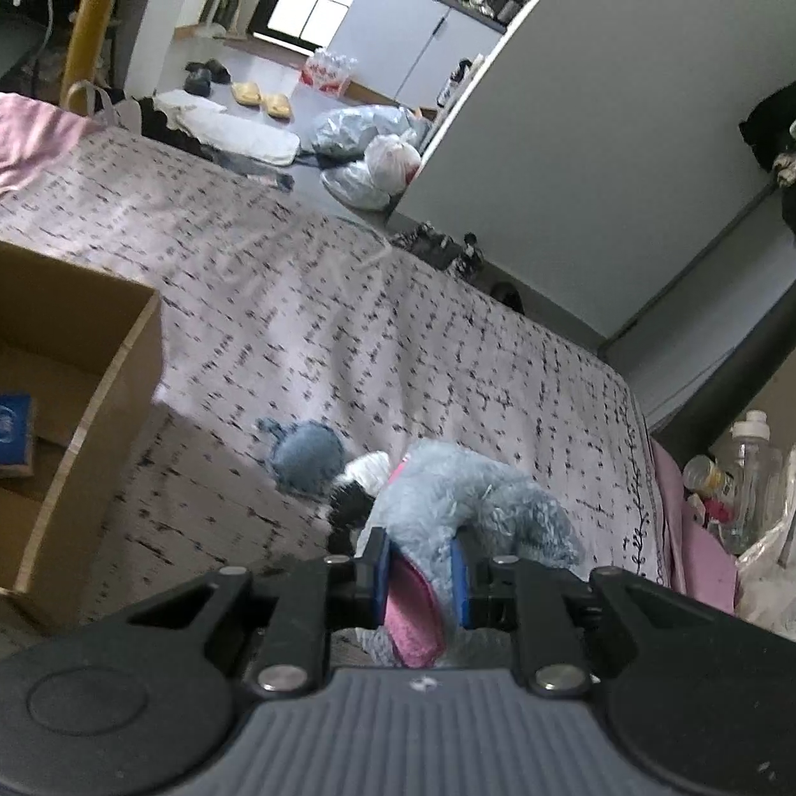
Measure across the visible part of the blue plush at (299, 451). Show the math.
True size ≈ 5.4 cm
Edge pixels: (297, 494), (302, 421)
Size in the image = √((302 - 297)² + (494 - 421)²) = 73 px
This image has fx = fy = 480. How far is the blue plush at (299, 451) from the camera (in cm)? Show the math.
Distance from the camera = focal length · true size / size in the image = 480 · 5.4 / 73 = 35.5 cm
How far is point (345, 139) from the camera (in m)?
1.38
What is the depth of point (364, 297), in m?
0.49
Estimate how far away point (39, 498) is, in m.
0.22
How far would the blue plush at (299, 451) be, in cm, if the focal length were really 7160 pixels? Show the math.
Distance from the camera = focal length · true size / size in the image = 7160 · 5.4 / 73 = 529.6 cm
